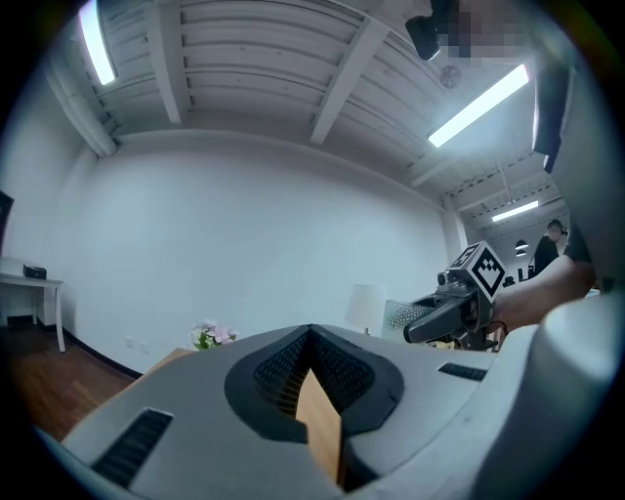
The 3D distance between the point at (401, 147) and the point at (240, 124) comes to 1.99 m.
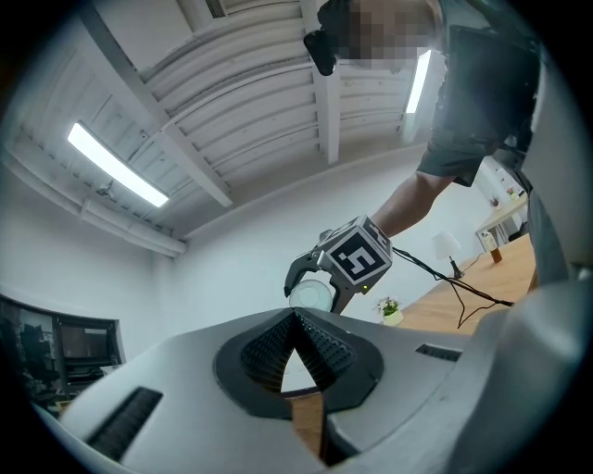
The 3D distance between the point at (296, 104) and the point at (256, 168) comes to 0.94 m.
